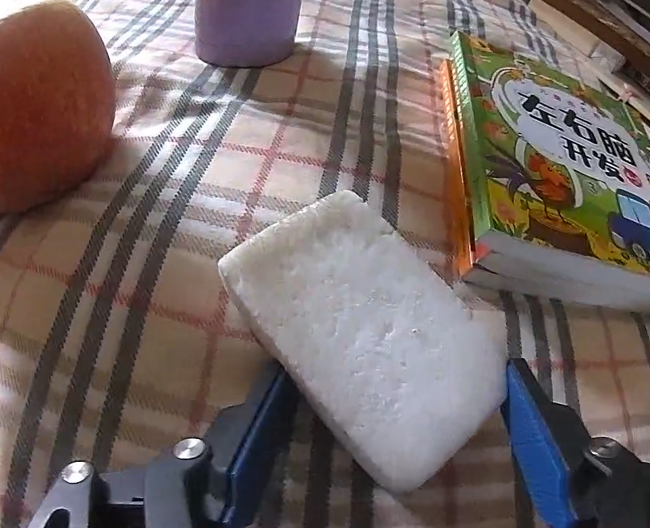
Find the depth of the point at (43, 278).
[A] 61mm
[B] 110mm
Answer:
B
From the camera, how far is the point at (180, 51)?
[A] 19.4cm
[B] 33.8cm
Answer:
A
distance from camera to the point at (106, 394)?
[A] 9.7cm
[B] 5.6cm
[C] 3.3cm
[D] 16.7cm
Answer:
A
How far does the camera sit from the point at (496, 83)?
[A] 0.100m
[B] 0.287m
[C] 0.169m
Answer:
C
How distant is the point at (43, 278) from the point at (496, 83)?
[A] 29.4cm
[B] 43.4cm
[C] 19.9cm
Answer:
C
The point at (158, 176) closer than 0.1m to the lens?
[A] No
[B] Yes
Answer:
A
